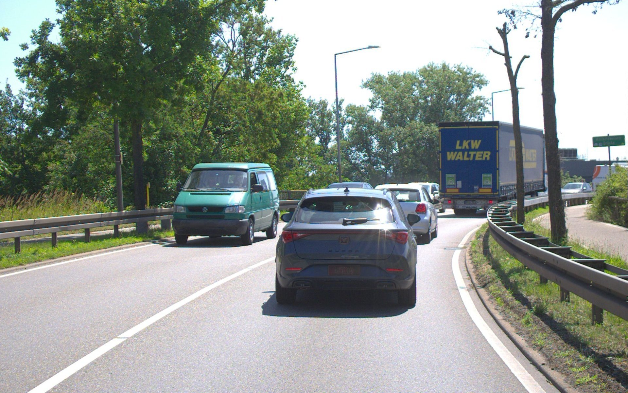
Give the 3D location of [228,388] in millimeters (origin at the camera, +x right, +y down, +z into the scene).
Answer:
(-619, 1449, 8327)

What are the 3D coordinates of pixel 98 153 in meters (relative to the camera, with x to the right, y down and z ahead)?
(-8.47, -1.53, 44.52)

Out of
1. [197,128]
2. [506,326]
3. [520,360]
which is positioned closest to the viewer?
[520,360]

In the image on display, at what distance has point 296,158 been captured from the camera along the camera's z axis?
53.6 m

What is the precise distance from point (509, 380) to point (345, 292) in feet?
13.3

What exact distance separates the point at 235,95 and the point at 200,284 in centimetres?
3053

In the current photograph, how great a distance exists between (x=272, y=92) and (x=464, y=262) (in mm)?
26526

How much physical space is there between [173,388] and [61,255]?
13214 mm

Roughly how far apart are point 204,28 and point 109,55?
362 centimetres

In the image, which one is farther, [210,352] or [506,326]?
[506,326]

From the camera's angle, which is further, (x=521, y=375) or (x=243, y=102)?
(x=243, y=102)

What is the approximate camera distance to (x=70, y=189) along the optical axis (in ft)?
148

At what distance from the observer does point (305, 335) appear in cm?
1125

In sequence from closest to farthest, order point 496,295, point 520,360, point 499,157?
point 520,360 → point 496,295 → point 499,157

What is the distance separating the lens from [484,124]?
46669mm

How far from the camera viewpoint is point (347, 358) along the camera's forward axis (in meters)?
9.80

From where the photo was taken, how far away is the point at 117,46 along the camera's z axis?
28685 mm

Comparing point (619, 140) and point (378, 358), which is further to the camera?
point (619, 140)

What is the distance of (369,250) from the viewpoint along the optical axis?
499 inches

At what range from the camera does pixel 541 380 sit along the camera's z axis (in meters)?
8.80

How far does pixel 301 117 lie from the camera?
169 feet

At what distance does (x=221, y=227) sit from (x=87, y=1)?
8.64 meters

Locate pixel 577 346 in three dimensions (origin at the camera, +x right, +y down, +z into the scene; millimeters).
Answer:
(2286, 1312, 9661)
